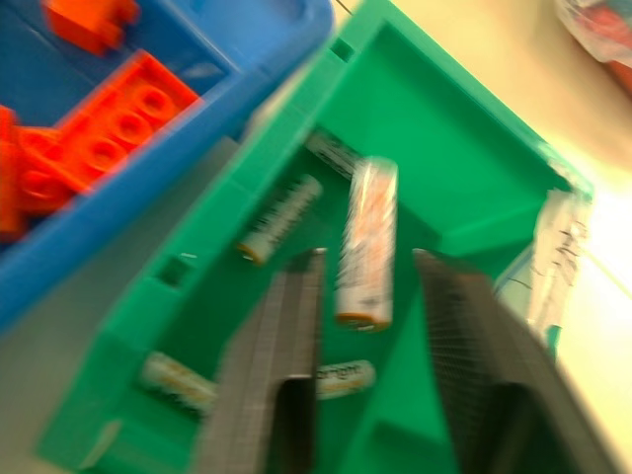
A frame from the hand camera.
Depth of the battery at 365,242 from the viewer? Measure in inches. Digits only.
5.3

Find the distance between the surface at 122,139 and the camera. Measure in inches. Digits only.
5.7

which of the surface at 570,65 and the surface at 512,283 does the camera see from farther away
surface at 570,65

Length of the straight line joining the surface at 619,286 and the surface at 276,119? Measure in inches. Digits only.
11.4

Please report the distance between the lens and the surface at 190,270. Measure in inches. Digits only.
3.7

